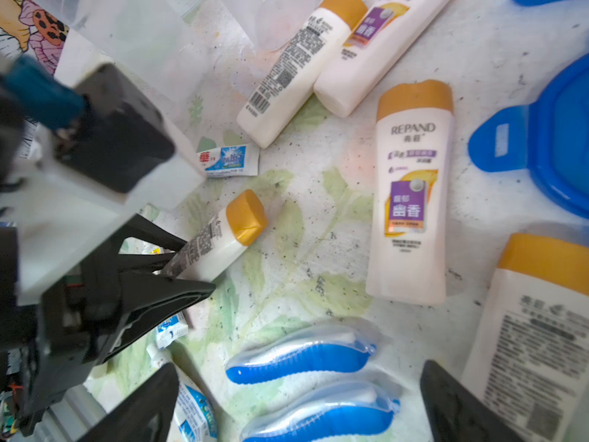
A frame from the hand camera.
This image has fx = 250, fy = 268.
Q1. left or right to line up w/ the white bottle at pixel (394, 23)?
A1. right

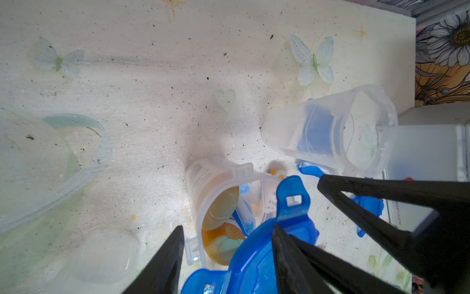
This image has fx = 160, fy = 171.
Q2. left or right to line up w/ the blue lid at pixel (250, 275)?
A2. right

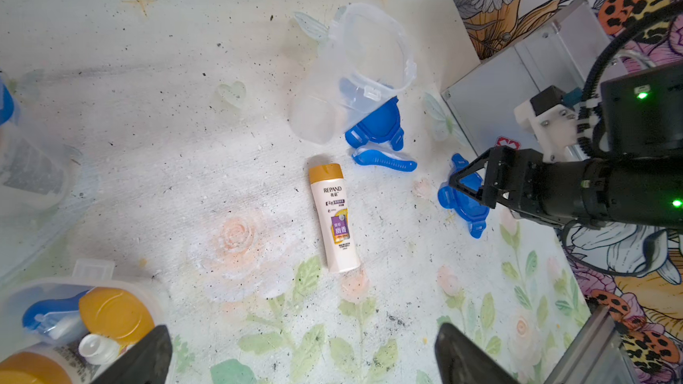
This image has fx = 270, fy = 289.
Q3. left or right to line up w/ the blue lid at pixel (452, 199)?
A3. right

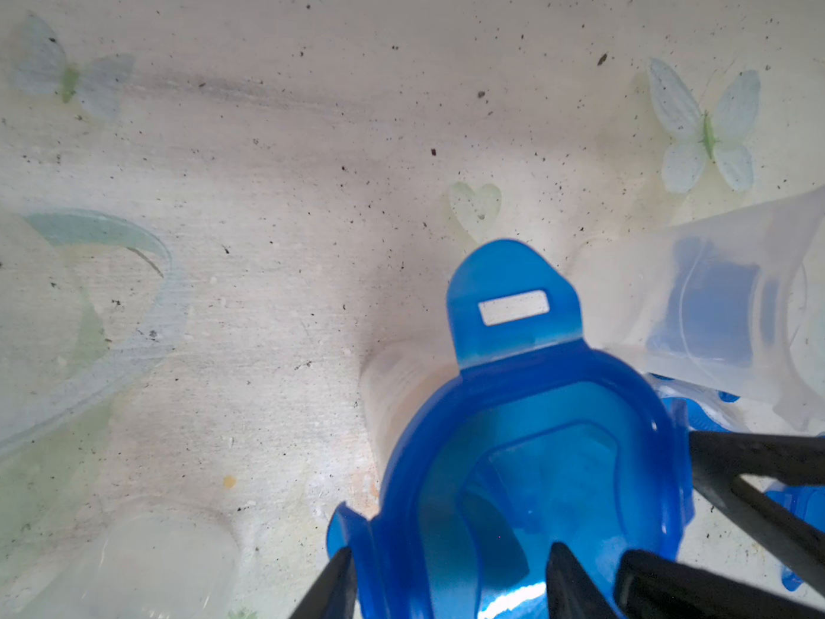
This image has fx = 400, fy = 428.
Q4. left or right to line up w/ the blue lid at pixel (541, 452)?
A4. right

